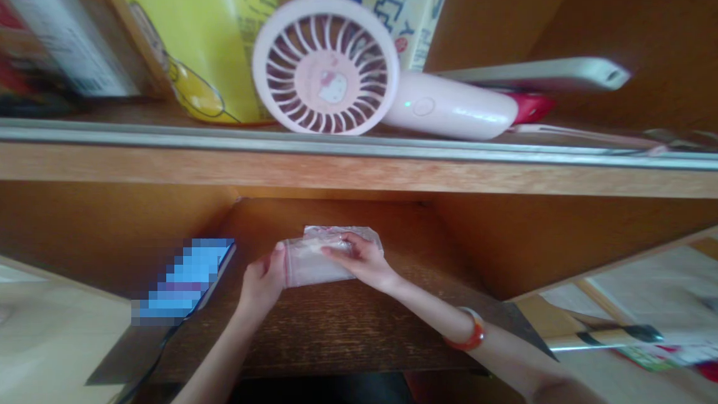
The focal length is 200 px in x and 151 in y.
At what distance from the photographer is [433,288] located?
36.9 cm

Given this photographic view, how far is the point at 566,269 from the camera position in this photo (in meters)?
0.27

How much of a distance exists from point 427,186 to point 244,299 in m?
0.27

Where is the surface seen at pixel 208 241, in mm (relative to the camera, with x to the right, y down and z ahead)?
(-256, 90, 319)

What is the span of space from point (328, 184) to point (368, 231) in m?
0.39

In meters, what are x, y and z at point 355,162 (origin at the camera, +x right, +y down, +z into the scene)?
(-0.002, -0.026, 0.097)

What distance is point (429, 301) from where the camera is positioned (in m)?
0.26

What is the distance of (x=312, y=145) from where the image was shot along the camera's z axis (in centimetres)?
9.2

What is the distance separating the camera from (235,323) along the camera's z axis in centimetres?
20.8

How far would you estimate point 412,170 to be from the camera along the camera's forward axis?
104mm

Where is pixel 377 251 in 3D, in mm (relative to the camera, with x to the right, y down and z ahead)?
(26, 95, 284)

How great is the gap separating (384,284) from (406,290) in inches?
1.19

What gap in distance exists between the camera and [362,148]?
0.09 m

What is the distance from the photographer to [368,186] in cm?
11.0

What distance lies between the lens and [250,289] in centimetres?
23.8
